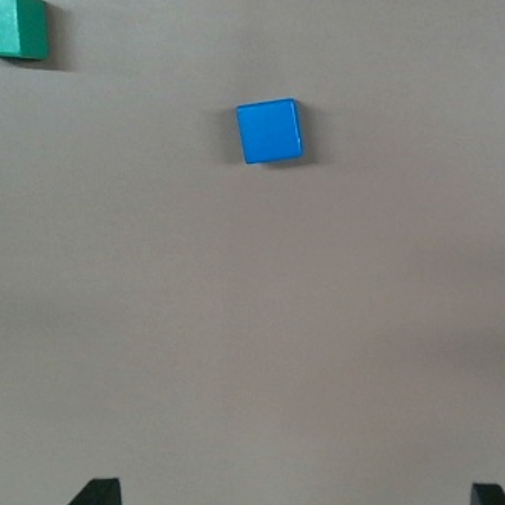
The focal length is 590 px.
Is the width of the blue block at (268, 124) above 9 centimeters?
nope
Give the depth of the blue block at (268, 124) relative to the camera. [centimetres] Digits only.
50.7
